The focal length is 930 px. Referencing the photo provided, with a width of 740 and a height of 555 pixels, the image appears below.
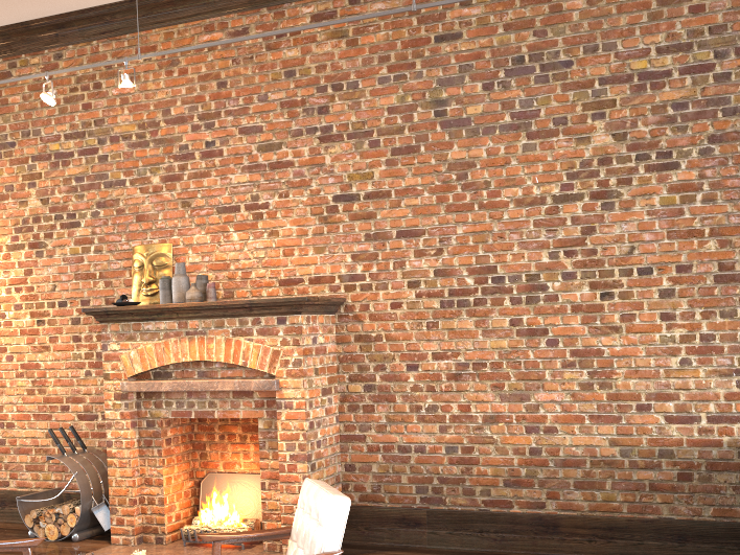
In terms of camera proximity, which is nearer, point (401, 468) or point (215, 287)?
point (401, 468)

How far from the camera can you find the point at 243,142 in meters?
7.56

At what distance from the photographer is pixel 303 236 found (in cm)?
730

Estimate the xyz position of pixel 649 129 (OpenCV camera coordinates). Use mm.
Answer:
(1868, -986, 6271)

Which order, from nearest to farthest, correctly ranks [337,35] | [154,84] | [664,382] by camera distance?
[664,382] → [337,35] → [154,84]

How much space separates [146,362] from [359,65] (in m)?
2.79

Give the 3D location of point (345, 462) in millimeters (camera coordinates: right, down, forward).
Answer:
(-191, 1432, 7088)

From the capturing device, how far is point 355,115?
7.16 meters

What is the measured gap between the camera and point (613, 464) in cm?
626

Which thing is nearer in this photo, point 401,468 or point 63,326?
point 401,468

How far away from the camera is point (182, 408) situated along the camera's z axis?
7.18 metres

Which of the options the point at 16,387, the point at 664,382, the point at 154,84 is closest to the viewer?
the point at 664,382

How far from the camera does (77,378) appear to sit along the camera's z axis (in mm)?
8168

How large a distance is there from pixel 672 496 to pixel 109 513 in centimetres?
444

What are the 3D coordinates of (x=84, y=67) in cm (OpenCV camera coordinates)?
(-199, -145, 667)

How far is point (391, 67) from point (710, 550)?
161 inches

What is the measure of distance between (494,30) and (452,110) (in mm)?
617

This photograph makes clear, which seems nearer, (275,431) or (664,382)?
(664,382)

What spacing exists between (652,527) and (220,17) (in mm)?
5128

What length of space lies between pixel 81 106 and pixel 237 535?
15.6ft

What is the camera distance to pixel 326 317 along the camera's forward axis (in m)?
7.04

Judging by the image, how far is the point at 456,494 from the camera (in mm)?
6712

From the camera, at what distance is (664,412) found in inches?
242
